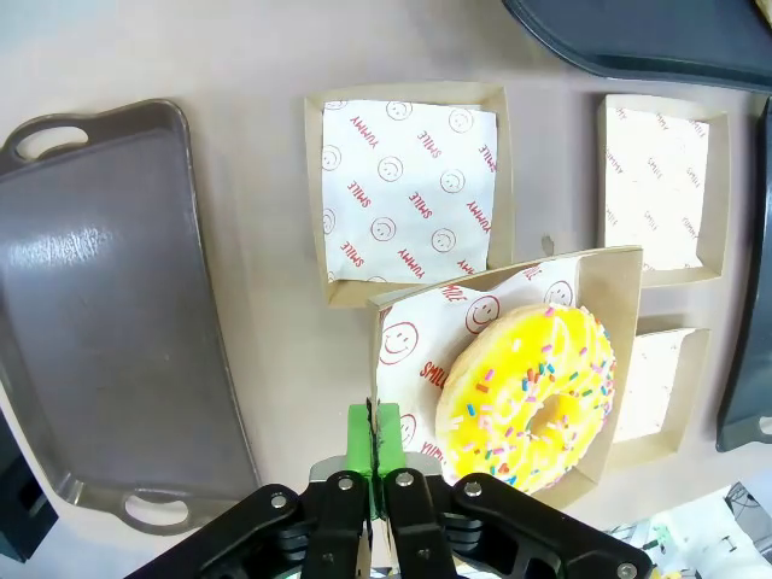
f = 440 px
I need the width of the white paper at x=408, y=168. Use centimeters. 12.3 centimeters.
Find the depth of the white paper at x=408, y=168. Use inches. 11.8 inches.
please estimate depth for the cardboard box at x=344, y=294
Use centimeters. 31.1 centimeters.
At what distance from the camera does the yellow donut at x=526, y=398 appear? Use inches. 6.4 inches.
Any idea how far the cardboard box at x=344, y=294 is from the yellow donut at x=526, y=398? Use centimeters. 17.5 centimeters.
